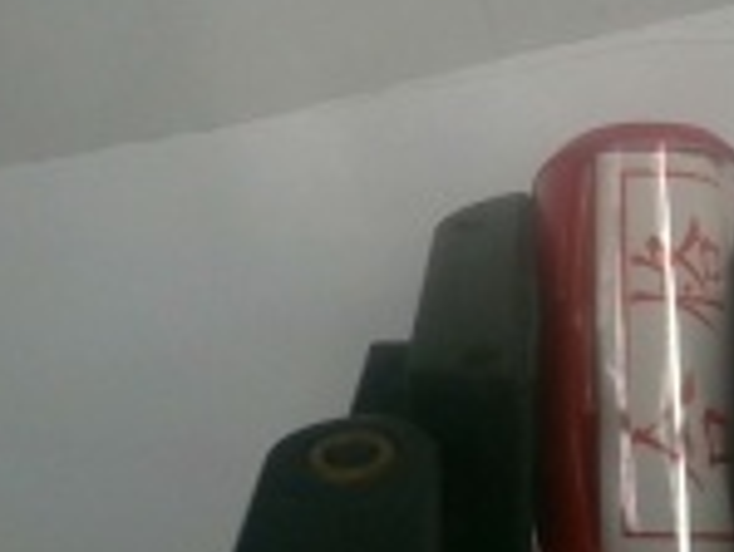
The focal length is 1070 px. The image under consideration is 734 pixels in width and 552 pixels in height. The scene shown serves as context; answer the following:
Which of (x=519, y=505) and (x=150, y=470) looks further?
(x=150, y=470)

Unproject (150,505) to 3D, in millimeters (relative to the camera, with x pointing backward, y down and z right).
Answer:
(-137, 28, -25)

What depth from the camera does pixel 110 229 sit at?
0.147 metres

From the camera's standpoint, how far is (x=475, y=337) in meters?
0.080

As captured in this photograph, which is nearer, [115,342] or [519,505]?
[519,505]

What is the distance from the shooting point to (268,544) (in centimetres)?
6.4

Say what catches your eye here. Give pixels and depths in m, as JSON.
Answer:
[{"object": "paper", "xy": [243, 278], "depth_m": 0.143}, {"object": "red stamp", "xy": [652, 377], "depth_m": 0.086}]

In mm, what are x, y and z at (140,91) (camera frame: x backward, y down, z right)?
(-152, -25, -30)

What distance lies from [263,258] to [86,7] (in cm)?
4.5

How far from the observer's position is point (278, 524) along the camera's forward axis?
0.065 metres

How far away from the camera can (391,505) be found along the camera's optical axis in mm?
67

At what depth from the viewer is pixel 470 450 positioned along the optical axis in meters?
0.076

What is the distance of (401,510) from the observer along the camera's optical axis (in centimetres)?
6.6

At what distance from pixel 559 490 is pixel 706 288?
0.021 meters

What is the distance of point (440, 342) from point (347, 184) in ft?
0.224

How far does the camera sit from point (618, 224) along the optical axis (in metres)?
0.091

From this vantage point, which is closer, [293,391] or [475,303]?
[475,303]
